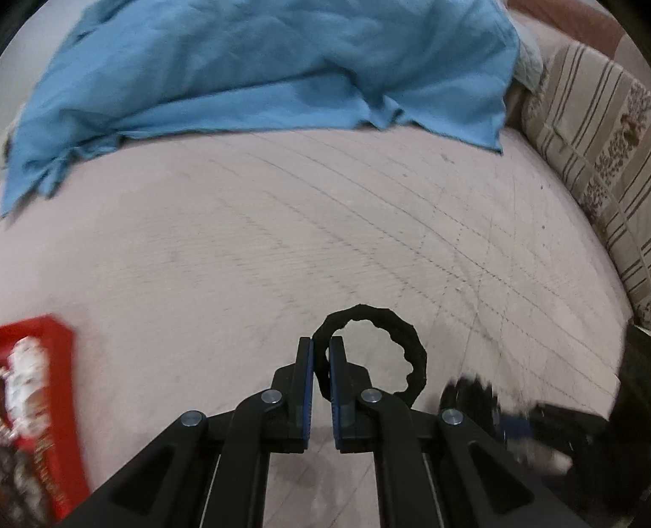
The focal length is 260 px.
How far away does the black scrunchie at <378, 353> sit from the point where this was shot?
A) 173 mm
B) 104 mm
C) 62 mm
A
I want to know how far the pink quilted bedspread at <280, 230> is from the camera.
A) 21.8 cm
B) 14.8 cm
A
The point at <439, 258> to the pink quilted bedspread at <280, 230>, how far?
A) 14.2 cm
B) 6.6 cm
A
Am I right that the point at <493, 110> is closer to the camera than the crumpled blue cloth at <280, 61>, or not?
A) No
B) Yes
A
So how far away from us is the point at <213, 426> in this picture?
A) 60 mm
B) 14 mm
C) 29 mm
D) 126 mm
A
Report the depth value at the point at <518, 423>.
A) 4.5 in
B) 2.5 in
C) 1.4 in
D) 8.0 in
A
